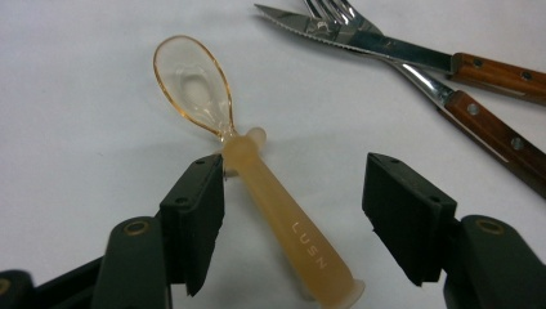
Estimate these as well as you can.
**Question:** Judge whether the spot at x=317, y=162 lies more than 5.2 cm away from the camera.
**Answer:** yes

**Question:** Distance, the spot at x=411, y=159 to the spoon at x=258, y=174?
**Answer:** 7.7 cm

**Question:** Tell me by how much the spot at x=420, y=19 is farther from the camera than the spot at x=411, y=159.
**Answer:** 2.1 cm

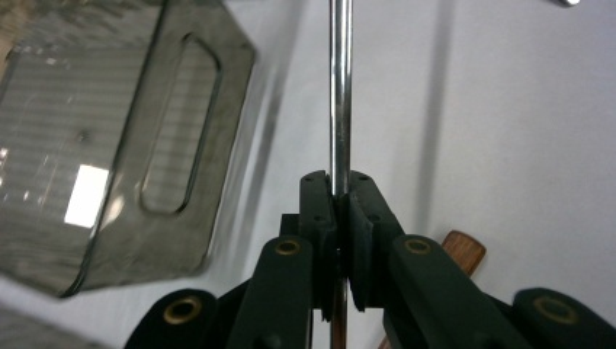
**Question:** Judge whether the thin chrome rod at x=339, y=93 lies more than 4.3 cm away from the camera.
**Answer:** yes

**Question:** Distance, the spot at x=28, y=314 to the thin chrome rod at x=339, y=93?
**Answer:** 26.2 cm

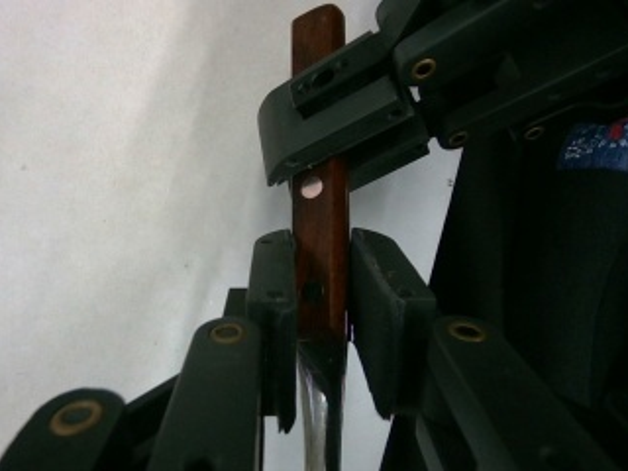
**Question:** Judge whether the wooden-handled fork at x=318, y=244 lies more than 20 cm away from the camera.
**Answer:** no

**Question:** Distance, the wooden-handled fork at x=318, y=244 to the spot at x=83, y=352?
**Answer:** 8.4 cm

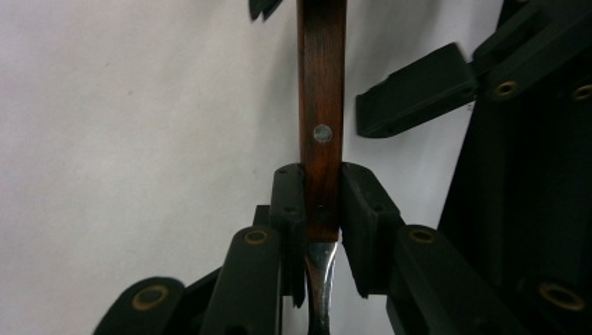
**Question:** Judge whether the dark wooden handle at x=320, y=105 lies more than 3 cm away from the camera.
**Answer:** yes

**Question:** Distance, the spot at x=226, y=172 to the dark wooden handle at x=320, y=105?
**Answer:** 5.5 cm

